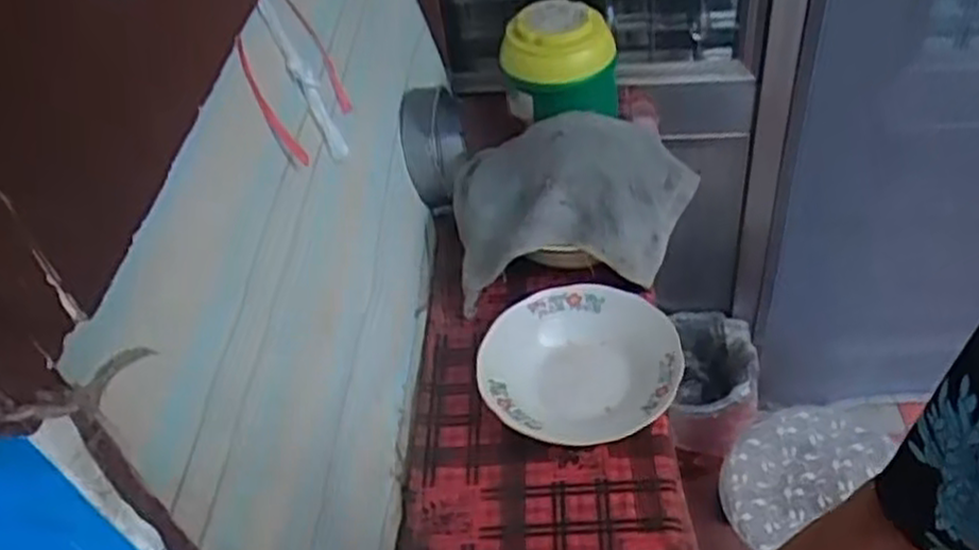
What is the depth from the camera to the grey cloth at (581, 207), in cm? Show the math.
Opposite edges: (452, 190), (697, 190)
Actual span parallel to the image plane ≈ 27.2 cm
Apparent span = 697 - 452 = 245 px
Focal length ≈ 820 px
Distance from the camera = focal length · actual span / apparent span = 820 · 27.2 / 245 = 91.0 cm
